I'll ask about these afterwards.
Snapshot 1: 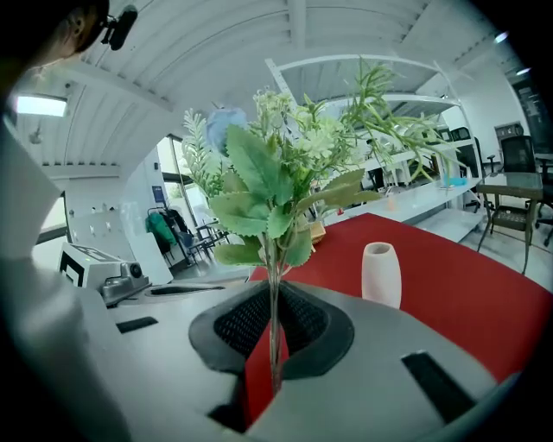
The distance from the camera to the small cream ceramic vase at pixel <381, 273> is 126 mm.
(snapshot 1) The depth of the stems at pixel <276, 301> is 98 mm.
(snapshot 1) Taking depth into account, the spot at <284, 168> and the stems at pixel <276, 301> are 109 mm apart.
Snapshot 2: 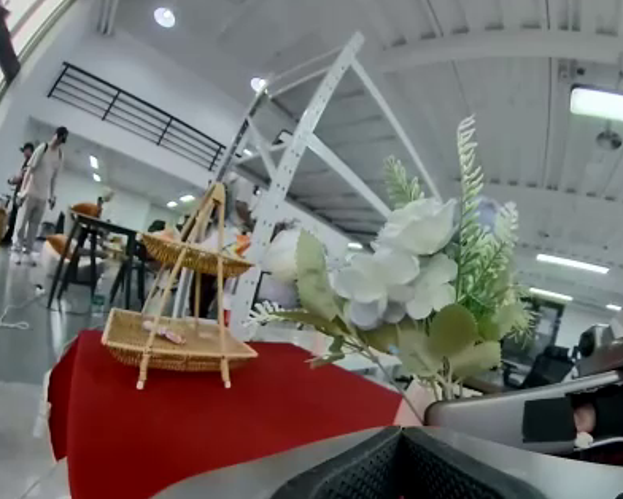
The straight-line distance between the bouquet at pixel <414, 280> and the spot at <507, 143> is 2785 mm.
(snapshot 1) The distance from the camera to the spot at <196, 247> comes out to 2752 mm.
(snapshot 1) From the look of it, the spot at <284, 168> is 99 mm from the camera.
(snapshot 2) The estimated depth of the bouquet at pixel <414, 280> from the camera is 110 mm.
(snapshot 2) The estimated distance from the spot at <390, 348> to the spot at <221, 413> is 300 mm.
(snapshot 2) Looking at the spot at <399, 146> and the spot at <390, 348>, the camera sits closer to the spot at <390, 348>.
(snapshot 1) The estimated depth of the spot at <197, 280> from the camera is 1835 mm.
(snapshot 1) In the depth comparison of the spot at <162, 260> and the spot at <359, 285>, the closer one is the spot at <359, 285>.
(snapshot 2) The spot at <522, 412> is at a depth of 59 mm.
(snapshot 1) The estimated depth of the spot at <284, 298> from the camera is 93 mm.
